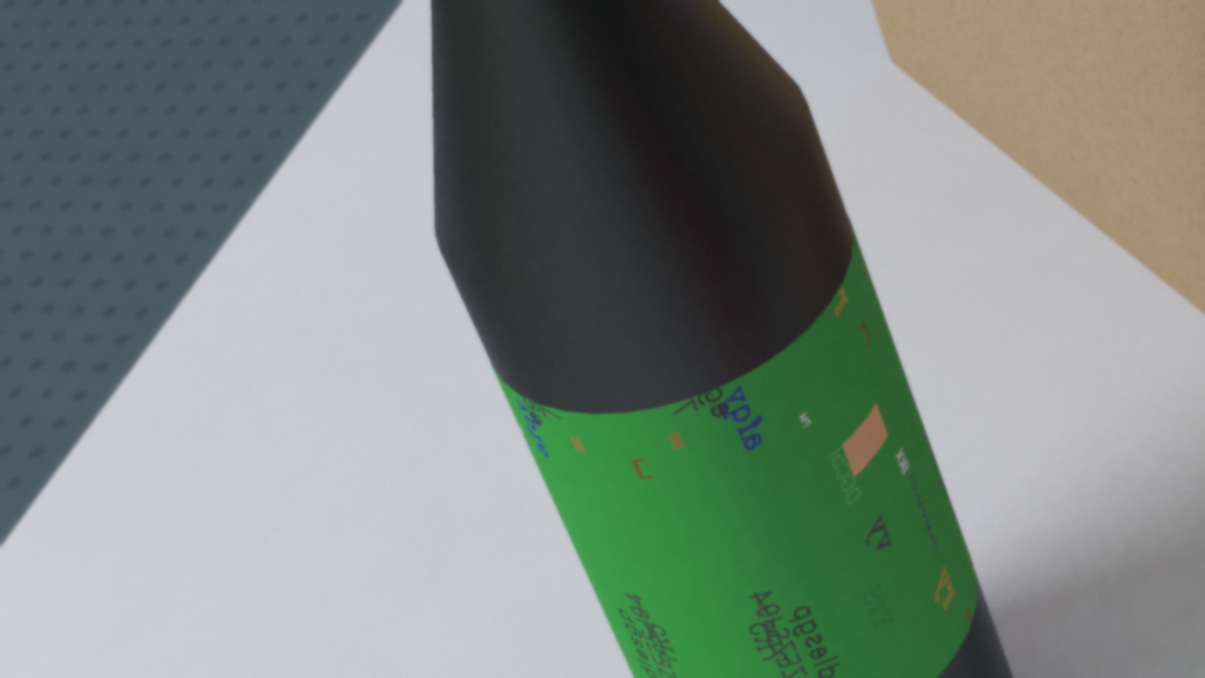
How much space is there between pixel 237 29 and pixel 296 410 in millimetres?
1775

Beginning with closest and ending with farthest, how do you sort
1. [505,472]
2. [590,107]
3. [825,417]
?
[590,107]
[825,417]
[505,472]

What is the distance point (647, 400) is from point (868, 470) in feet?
0.138

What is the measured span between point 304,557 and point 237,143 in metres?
1.681

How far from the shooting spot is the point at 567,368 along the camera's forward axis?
0.483m

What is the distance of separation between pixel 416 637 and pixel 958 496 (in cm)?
11.0

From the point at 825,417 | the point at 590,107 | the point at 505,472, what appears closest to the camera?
the point at 590,107

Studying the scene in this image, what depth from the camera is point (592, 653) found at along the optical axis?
0.623 meters

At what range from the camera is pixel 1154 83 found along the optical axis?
1.969ft

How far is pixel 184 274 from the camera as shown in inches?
87.50

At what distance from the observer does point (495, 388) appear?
69.8cm

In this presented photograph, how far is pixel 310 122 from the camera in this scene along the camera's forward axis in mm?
2322

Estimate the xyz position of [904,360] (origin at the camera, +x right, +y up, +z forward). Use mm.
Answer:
(61, -4, 660)

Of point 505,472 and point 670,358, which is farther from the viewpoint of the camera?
point 505,472

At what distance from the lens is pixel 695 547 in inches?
19.74

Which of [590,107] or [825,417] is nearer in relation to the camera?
[590,107]

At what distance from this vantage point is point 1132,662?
0.575 meters

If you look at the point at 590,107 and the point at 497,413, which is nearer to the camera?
the point at 590,107

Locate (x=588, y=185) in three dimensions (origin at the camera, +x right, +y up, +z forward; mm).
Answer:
(-2, 22, 466)

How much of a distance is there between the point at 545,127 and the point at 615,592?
90 millimetres

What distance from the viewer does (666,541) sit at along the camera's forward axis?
19.76 inches

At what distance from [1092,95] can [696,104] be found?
0.186 m

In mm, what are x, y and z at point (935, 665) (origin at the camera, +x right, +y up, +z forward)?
(54, -53, 529)
